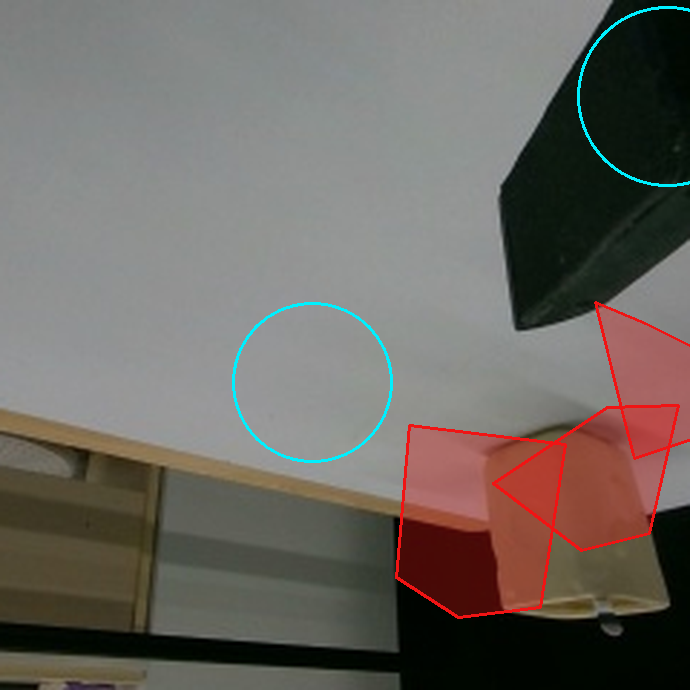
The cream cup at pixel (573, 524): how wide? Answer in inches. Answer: 4.0
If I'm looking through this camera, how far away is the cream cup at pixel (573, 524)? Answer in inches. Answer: 15.1
